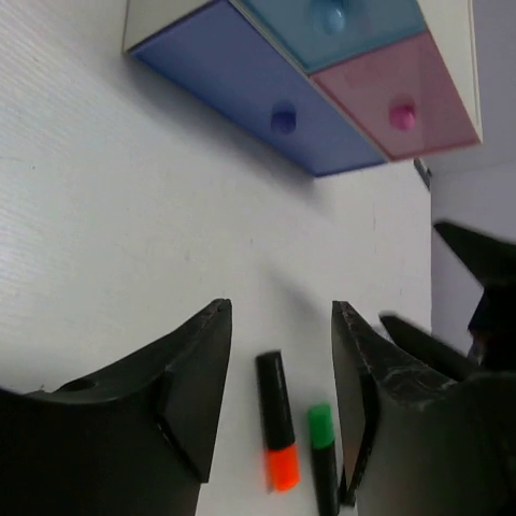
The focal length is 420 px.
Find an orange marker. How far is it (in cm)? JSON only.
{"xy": [280, 441], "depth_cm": 32.1}
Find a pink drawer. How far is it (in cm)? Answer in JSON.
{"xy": [397, 90], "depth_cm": 28.2}
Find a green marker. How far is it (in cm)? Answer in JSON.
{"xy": [320, 425], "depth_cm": 37.5}
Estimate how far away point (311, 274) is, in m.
0.413
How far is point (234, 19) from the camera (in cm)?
22.1
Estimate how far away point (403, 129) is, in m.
0.311
